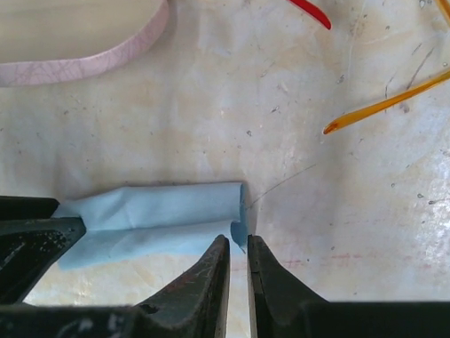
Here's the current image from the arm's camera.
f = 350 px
Q1. Looking at the image, is the small light blue cloth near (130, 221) situated on the gripper's left or right?
A1. Left.

Q2. How far in the gripper's pointing direction does the small light blue cloth lie beyond the fingertips?
A2. ~3.8 cm.

